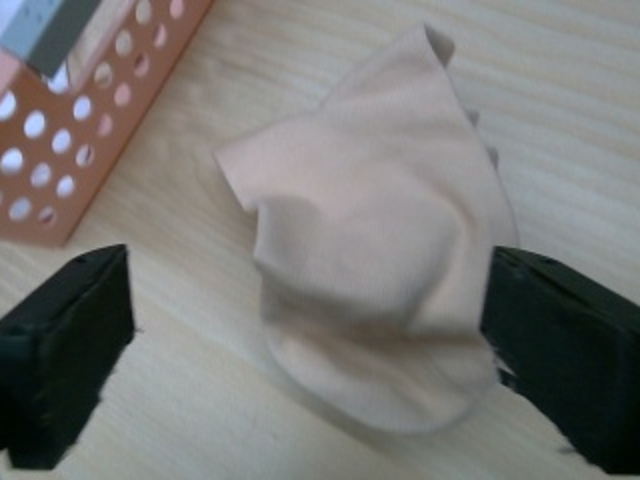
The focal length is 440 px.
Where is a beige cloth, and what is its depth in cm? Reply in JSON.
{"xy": [363, 179], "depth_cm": 16.5}
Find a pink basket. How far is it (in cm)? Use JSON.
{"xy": [5, 181], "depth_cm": 14.7}
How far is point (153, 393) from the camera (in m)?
0.179
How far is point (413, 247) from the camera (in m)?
0.154
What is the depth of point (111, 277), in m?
0.083
